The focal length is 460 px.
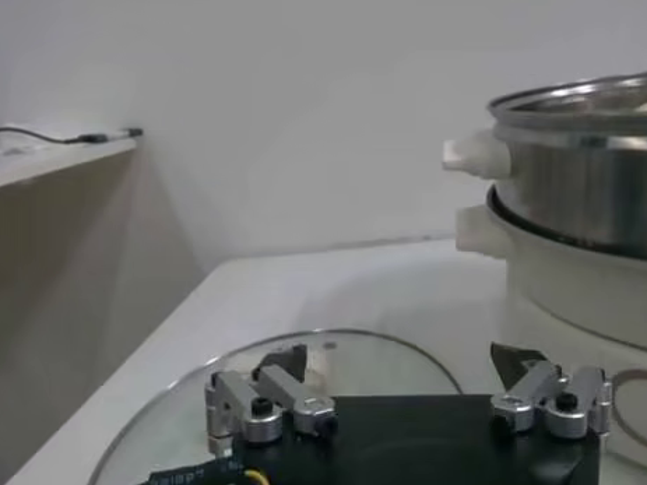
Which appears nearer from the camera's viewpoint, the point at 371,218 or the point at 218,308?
the point at 218,308

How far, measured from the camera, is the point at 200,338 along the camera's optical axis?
21.42 inches

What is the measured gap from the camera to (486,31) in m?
0.597

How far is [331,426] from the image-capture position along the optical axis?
15.6 cm

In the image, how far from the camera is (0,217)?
83.0 cm

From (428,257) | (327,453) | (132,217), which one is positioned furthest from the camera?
(132,217)

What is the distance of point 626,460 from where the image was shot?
0.271 m

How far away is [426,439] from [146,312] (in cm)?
78.8

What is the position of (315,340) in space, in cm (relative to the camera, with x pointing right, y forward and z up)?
(-0.8, 48.1, -10.1)

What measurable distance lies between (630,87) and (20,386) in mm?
1128

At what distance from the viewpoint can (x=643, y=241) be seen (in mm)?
216

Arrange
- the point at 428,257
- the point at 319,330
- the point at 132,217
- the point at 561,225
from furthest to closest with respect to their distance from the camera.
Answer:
the point at 132,217 → the point at 428,257 → the point at 319,330 → the point at 561,225

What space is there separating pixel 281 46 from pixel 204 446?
519 mm

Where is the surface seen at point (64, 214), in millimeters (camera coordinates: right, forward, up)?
(-425, 809, 46)

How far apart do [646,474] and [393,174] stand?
0.502 meters

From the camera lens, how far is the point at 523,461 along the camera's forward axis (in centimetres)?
13.3

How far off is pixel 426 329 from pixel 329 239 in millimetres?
305

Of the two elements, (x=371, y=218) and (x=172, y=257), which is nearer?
(x=371, y=218)

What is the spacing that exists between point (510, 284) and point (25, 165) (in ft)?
1.745

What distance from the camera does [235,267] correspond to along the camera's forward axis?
741 millimetres

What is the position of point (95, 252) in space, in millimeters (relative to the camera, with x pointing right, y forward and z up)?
(-384, 824, -17)

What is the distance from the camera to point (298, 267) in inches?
27.33

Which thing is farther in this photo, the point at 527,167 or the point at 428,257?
the point at 428,257
